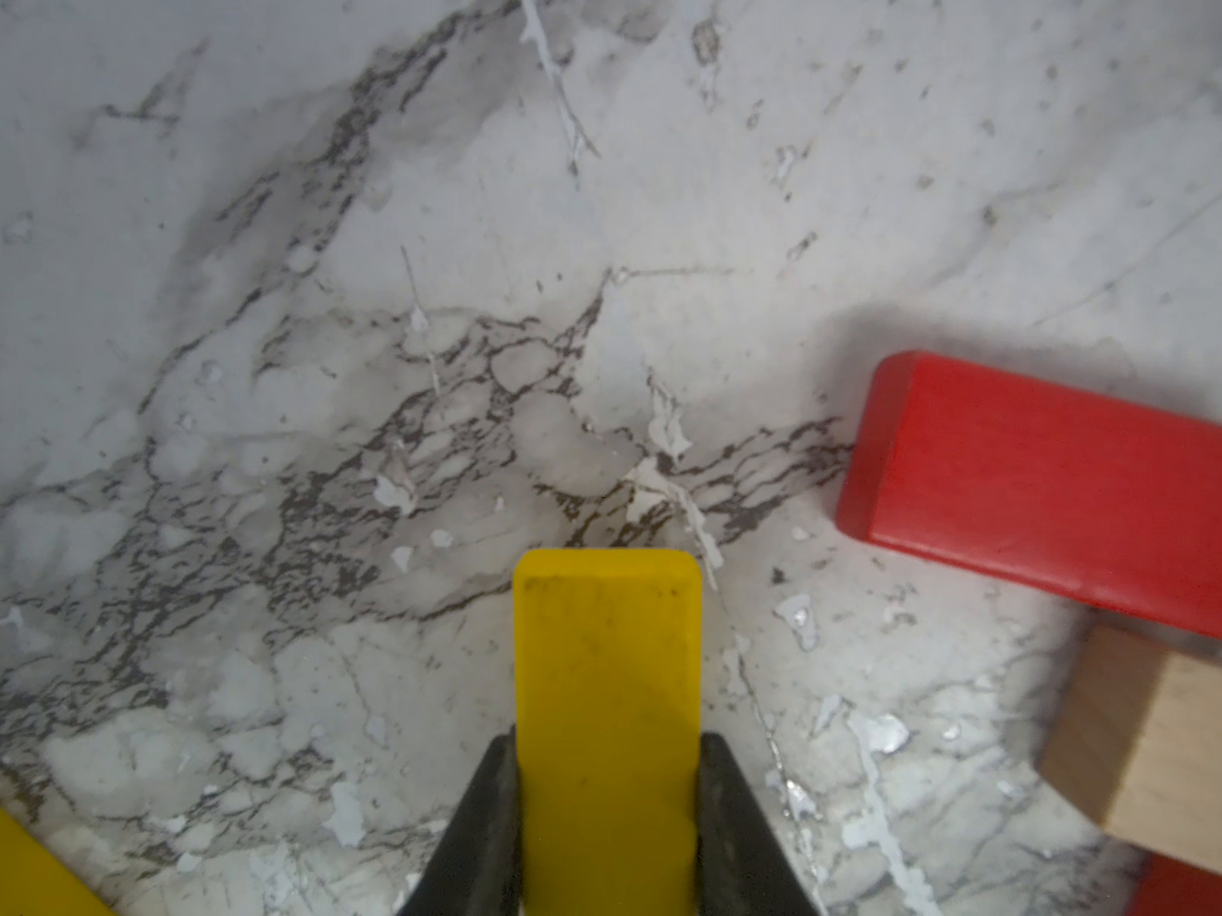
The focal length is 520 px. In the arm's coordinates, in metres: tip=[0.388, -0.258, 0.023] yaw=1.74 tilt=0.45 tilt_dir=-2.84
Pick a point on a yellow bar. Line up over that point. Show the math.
Yellow bar: at (604, 605)
Spot straight below the gripper: (594, 755)
Gap right in the picture ~ 0.003 m
Gap up in the picture ~ 0.030 m
Picture right, in the arm's axes = (cos(yaw), sin(yaw)) = (cos(1.74), sin(1.74)) = (-0.168, 0.986)
Picture up, in the arm's axes = (-sin(yaw), cos(yaw)) = (-0.986, -0.168)
Move = gap right * picture right + gap up * picture up = 0.003 * (-0.168, 0.986) + 0.030 * (-0.986, -0.168) = (-0.030, -0.002) m
Target = tip + move = (0.388, -0.258) + (-0.030, -0.002) = (0.358, -0.260) m
Distance to move = sqrt((-0.030)**2 + (-0.002)**2) = 0.030 m
Already lined up (within 0.02 m)? 0.030 >= 0.02, so no
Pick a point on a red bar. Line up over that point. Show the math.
Red bar: at (1138, 509)
Spot straight below the gripper: (594, 755)
Gap right in the picture ~ 0.085 m
Gap up in the picture ~ 0.043 m
Picture right, in the arm's axes = (cos(yaw), sin(yaw)) = (cos(1.74), sin(1.74)) = (-0.168, 0.986)
Picture up, in the arm's axes = (-sin(yaw), cos(yaw)) = (-0.986, -0.168)
Move = gap right * picture right + gap up * picture up = 0.085 * (-0.168, 0.986) + 0.043 * (-0.986, -0.168) = (-0.057, 0.077) m
Target = tip + move = (0.388, -0.258) + (-0.057, 0.077) = (0.331, -0.181) m
Distance to move = sqrt((-0.057)**2 + 0.077**2) = 0.096 m
Already lined up (within 0.02 m)? 0.096 >= 0.02, so no
